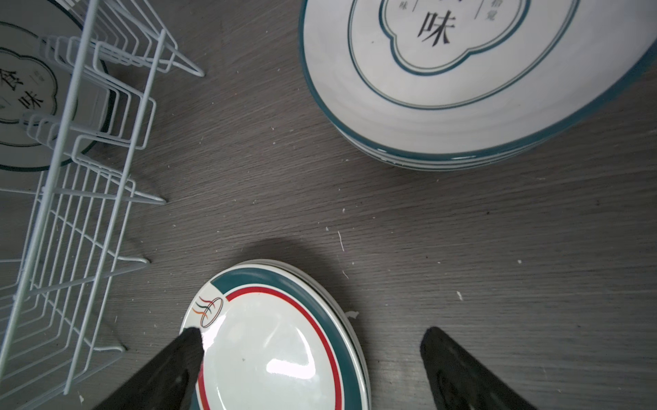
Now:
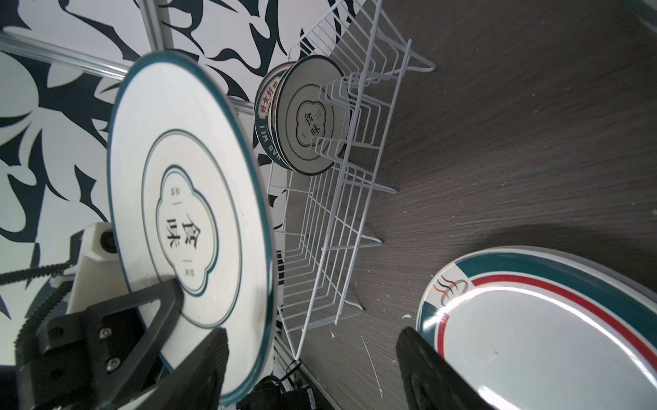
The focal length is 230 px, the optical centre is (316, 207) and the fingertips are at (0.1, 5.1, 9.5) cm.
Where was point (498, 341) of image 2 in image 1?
[243, 349]
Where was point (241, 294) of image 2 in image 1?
out of view
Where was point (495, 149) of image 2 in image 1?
[249, 169]
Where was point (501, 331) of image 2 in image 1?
[248, 339]
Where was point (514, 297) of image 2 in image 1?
[256, 306]
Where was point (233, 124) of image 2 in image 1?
out of view
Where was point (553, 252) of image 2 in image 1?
[278, 263]
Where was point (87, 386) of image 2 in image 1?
out of view
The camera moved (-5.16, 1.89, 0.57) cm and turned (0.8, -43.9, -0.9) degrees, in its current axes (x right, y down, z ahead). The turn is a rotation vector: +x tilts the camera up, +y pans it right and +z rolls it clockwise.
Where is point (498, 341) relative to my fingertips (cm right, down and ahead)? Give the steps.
Match in image 1: (243, 349)
Lens distortion: small
Corrected for the turn = (243, 349) rotated by (-0.8, 43.9, 0.9) degrees = (427, 362)
Shift in x = 427 - 498 = -71 px
Pixels from centre = 427 - 316 = 111 px
Depth = (focal length * move right - pixels from centre * move ahead) / shift = (230 * (-5.16) - 111 * 0.57) / (-71) = (-1186.8 - 63.27) / (-71) = -1250.07 / (-71) = 17.6 cm
Right of the camera ≈ 14.0 cm
Down from the camera ≈ 9.6 cm
Offset = (right, down, depth) - fingertips = (14.0, 9.6, 17.6) - (0.1, 5.1, 9.5) = (13.9, 4.5, 8.1) cm
Between the fingers? no
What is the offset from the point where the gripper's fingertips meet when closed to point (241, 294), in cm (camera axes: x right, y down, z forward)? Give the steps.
Match in image 1: out of view, so can't triangulate
Depth ≈ 10.8 cm
Right of the camera ≈ -3.5 cm
Down from the camera ≈ 3.8 cm
Offset = (right, down, depth) - fingertips = (-3.5, 3.8, 10.8) - (0.1, 5.1, 9.5) = (-3.6, -1.3, 1.3) cm
Between the fingers? no
